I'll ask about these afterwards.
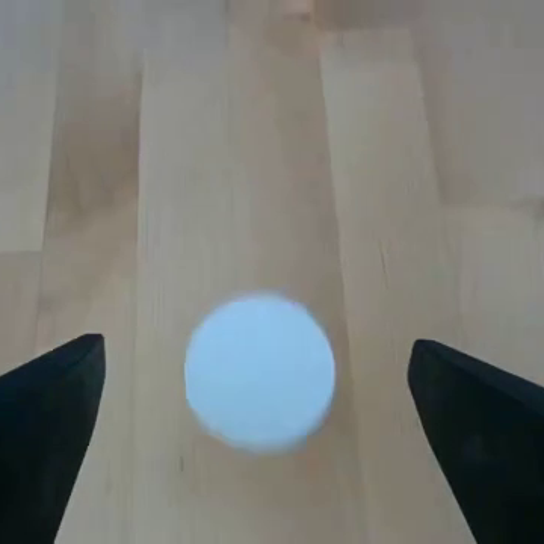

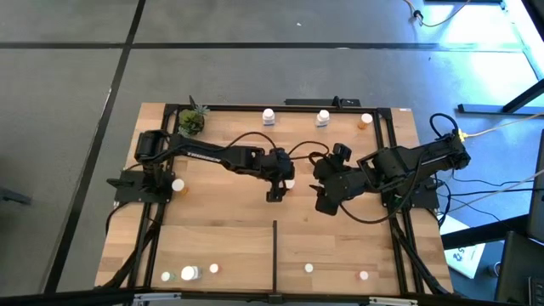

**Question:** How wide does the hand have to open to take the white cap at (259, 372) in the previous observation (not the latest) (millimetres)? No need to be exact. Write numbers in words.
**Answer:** Forty-four millimetres

